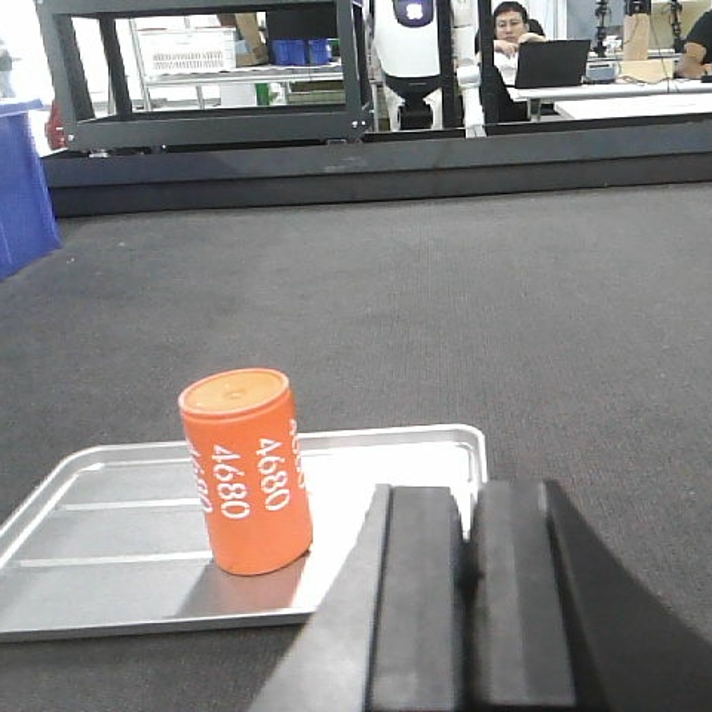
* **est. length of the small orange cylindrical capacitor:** 8.9 centimeters
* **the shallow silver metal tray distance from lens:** 34.2 centimeters
